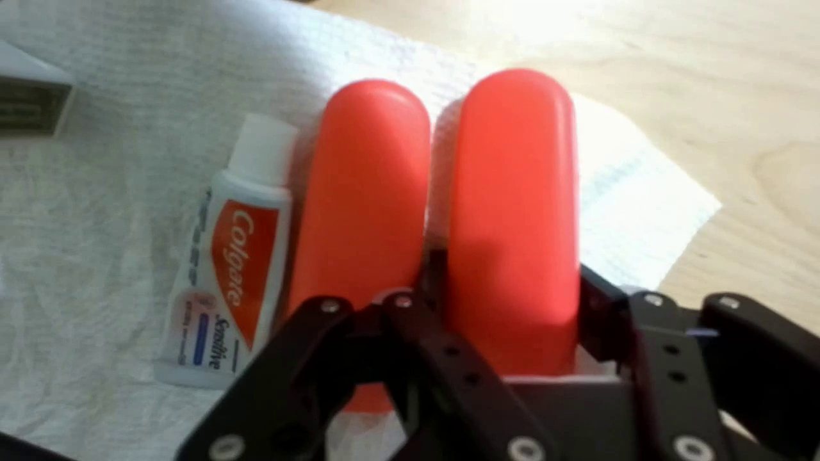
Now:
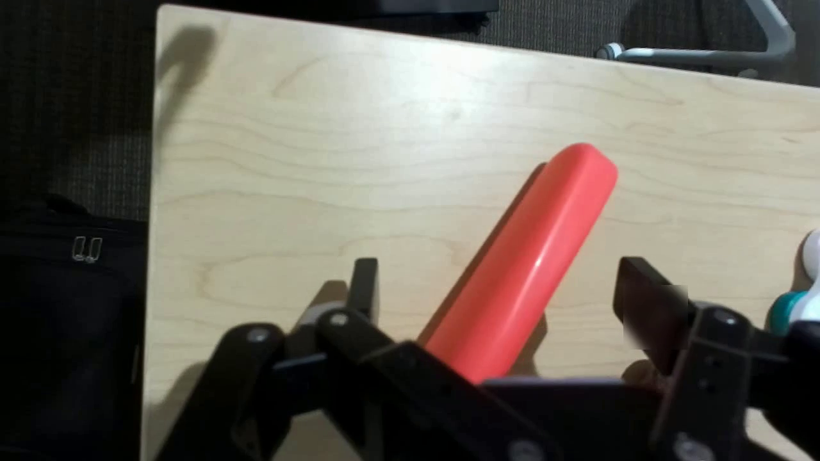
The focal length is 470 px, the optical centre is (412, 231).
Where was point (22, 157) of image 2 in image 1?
out of view
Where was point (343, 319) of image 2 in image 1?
on the gripper
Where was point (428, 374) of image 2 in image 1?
on the gripper
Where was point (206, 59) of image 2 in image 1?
out of view
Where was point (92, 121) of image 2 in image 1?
out of view
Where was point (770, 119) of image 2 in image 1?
out of view
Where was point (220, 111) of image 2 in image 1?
out of view
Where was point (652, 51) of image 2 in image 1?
out of view
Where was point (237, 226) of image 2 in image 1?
out of view
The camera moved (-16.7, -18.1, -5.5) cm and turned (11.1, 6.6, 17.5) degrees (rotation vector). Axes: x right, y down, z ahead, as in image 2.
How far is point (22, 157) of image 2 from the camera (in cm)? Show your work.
In image 1: out of view, so can't triangulate
Depth by eye ≈ 86.3 cm
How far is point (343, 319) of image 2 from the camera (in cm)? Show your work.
In image 1: it moves with the camera, so can't triangulate
Depth by eye ≈ 11.6 cm
